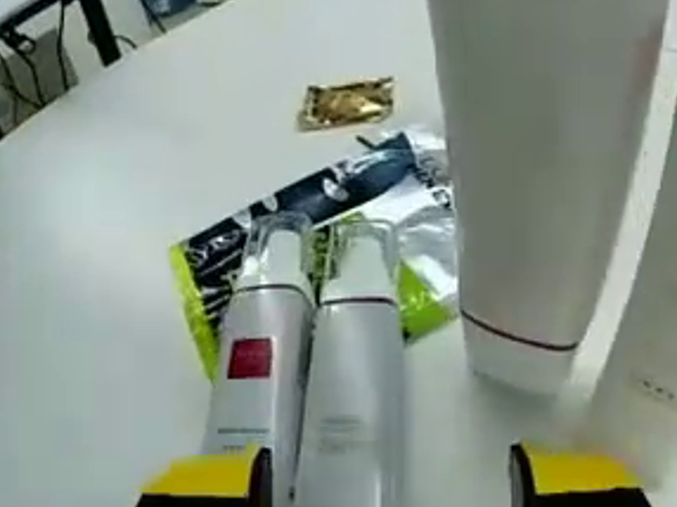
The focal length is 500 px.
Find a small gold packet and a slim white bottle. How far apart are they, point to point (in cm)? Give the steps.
Small gold packet: at (358, 103), depth: about 33.8 cm
Slim white bottle: at (263, 332), depth: about 16.1 cm
Offset in the image plane: about 12.4 cm
Depth offset = 33.8 - 16.1 = 17.7 cm
Distance = sqrt(offset in the image plane^2 + depth offset^2) = sqrt(12.4^2 + 17.7^2) = 21.6 cm
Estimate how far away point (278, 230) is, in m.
0.208
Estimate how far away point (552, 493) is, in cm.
8.1
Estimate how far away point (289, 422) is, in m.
0.140
